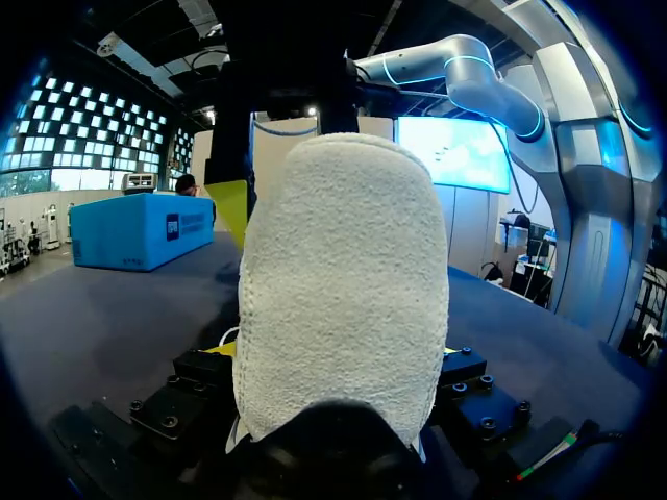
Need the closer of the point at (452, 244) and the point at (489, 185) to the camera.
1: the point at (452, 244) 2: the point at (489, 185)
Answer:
2
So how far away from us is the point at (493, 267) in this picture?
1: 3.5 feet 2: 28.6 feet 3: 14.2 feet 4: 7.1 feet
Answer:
4
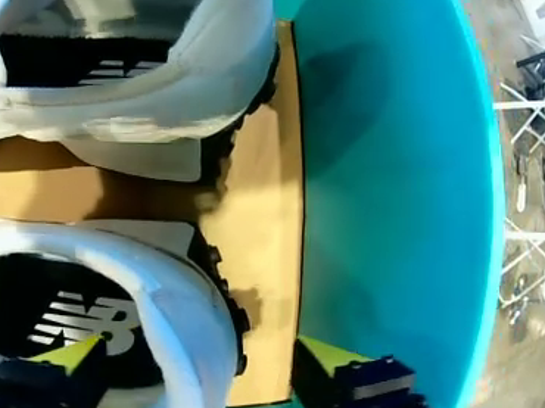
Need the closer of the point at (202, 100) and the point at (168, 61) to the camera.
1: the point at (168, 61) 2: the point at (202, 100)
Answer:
1
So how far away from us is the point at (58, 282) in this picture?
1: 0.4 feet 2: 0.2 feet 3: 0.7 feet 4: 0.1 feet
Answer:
1
